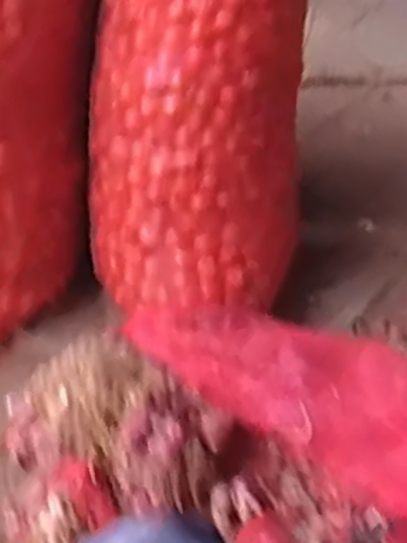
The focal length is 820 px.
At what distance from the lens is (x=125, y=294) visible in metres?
1.511

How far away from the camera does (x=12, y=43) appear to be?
1.278 metres

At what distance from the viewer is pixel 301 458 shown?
126.3 cm

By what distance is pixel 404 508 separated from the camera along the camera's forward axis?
116.3 centimetres

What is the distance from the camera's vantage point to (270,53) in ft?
4.360

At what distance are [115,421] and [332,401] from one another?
0.336m

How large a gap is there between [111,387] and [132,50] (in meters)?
0.528

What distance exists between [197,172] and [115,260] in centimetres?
23.3

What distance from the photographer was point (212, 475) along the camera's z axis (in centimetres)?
120.6

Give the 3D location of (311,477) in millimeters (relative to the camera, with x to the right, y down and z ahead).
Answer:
(157, 296, 1233)

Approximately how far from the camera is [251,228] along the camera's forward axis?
148.5cm

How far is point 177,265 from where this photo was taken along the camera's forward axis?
4.809 ft

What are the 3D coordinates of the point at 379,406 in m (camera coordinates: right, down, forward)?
(0.277, 0.210, 1.323)

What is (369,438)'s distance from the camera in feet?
4.266

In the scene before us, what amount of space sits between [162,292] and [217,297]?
10.0 cm

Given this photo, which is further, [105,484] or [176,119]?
[176,119]

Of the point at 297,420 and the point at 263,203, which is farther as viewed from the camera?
the point at 263,203

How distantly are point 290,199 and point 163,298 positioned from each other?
293 millimetres

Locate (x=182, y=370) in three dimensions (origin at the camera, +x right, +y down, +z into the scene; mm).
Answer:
(-33, 151, 1298)

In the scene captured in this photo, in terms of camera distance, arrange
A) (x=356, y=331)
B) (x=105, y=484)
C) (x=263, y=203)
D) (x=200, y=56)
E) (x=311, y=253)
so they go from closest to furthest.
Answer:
(x=105, y=484) → (x=200, y=56) → (x=263, y=203) → (x=356, y=331) → (x=311, y=253)

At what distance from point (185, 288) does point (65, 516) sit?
0.524 meters

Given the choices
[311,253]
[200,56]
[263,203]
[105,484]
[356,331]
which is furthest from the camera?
[311,253]
